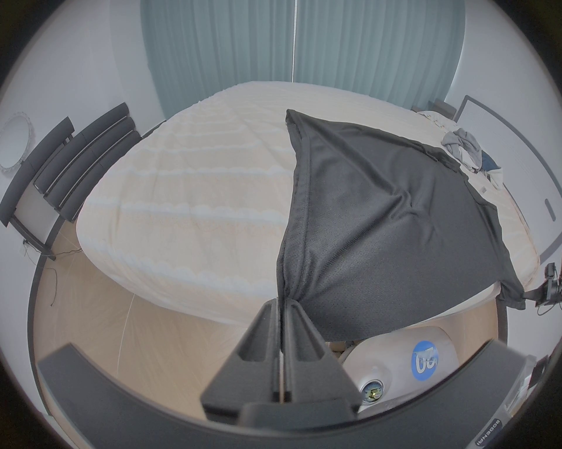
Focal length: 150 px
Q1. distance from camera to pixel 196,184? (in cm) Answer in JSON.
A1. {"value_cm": 20}

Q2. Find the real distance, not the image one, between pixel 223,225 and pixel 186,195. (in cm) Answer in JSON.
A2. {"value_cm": 8}

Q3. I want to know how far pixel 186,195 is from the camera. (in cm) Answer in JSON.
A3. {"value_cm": 18}

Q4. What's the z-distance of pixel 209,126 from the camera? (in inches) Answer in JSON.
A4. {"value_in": 13}

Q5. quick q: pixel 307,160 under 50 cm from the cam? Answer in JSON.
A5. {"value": true}

